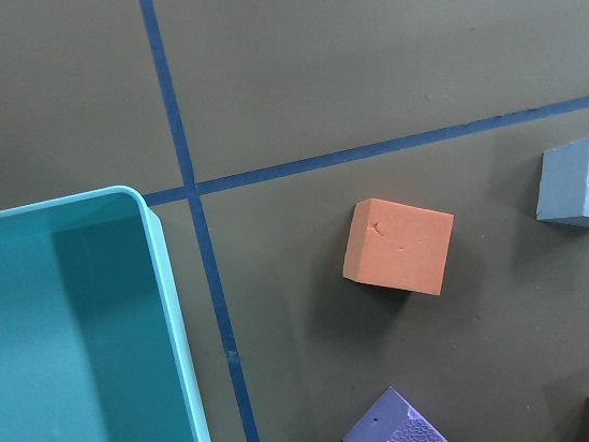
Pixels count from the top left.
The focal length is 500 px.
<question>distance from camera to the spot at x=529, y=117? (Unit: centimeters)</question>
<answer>It's roughly 42.7cm from the lens.</answer>
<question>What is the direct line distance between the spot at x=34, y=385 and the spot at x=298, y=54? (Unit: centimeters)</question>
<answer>32.8cm or so.</answer>
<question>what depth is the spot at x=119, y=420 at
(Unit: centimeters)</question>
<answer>The camera is 38.4cm from the spot at x=119, y=420.</answer>
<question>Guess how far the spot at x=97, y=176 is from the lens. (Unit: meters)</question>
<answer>That's 0.389m.</answer>
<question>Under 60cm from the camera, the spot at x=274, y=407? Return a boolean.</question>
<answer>True</answer>
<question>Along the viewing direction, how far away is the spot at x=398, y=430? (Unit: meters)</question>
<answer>Its depth is about 0.348m.</answer>
